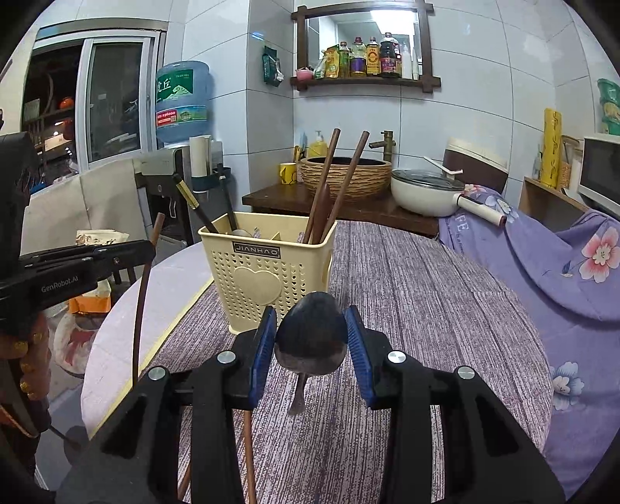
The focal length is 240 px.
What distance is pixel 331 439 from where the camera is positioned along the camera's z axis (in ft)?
0.576

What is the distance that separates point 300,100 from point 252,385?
4.499ft

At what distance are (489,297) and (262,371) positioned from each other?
441mm

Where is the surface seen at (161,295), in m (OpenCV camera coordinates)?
(-0.274, 0.084, 0.373)

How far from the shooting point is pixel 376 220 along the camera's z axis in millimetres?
769

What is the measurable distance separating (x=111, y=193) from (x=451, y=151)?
149.1 cm

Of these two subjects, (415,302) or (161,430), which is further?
(415,302)

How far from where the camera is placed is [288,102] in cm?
111.6

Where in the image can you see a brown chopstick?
(248, 457)

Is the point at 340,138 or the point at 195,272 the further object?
the point at 340,138

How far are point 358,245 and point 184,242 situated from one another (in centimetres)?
78.8

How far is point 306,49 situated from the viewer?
956mm

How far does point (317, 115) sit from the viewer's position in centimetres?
113.3

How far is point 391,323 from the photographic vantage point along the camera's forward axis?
12.58 inches

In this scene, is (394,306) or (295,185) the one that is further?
(295,185)

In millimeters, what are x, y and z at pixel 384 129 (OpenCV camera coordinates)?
(365, -593, 1025)

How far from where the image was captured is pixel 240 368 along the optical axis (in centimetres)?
7.5

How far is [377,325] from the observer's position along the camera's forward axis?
0.319m
